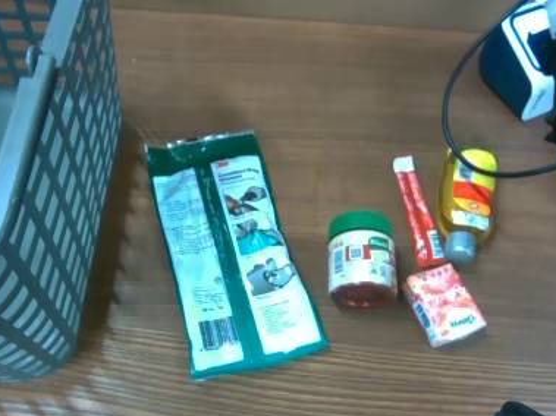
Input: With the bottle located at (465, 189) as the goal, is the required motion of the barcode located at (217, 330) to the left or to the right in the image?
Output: Right.
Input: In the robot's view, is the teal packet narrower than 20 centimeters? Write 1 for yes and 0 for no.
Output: 1
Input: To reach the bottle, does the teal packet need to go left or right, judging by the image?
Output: Right.
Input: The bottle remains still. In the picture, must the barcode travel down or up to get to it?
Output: Up.
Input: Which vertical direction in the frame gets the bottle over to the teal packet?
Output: Down.
